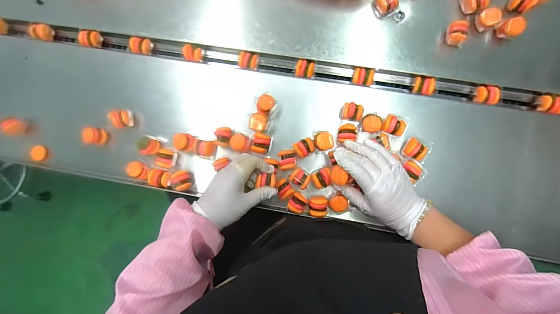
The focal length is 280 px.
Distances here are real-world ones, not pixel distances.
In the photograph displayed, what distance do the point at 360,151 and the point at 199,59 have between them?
0.332 meters

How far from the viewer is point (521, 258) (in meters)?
0.339

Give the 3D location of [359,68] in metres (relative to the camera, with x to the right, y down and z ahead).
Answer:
(0.135, -0.150, 0.478)

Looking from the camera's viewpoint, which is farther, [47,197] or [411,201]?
[47,197]

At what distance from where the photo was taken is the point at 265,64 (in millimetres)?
535

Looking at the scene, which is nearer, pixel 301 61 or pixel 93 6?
pixel 301 61

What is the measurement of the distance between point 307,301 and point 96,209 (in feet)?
4.538

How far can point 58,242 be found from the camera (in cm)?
137.3

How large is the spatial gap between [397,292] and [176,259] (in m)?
0.263

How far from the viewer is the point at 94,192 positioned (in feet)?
4.229

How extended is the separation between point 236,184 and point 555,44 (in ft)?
2.401

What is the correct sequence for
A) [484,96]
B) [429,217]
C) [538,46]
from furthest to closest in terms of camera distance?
[538,46]
[484,96]
[429,217]

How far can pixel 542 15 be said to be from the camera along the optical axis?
59.7 centimetres

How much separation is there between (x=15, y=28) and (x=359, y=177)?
70.4 cm

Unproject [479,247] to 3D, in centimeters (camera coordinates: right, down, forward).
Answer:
(24.1, 11.0, 34.1)

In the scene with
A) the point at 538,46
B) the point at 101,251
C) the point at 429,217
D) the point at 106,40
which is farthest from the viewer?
the point at 101,251

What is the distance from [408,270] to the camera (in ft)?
0.785

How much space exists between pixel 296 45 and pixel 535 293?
462 millimetres

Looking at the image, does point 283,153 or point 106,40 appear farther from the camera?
point 106,40

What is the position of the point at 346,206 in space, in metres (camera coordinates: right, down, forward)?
(0.106, 0.079, 0.450)

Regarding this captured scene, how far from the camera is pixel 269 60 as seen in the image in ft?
1.742

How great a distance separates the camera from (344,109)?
0.454 meters

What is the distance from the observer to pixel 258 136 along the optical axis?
469 millimetres
